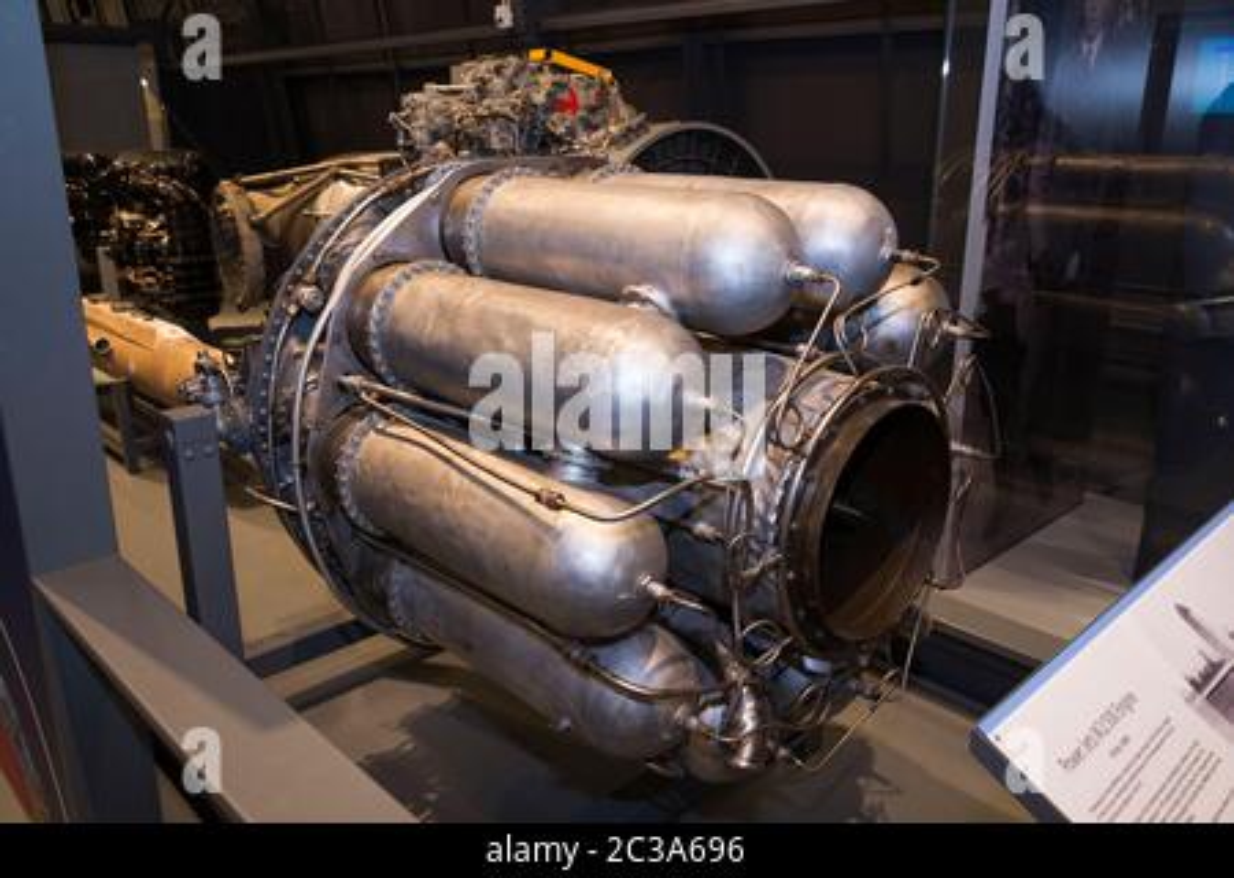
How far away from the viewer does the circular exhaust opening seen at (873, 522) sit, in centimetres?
193.7
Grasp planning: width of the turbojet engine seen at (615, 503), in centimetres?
88.9
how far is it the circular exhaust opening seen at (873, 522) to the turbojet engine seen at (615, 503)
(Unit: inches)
17.4
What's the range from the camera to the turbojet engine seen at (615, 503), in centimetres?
167.4
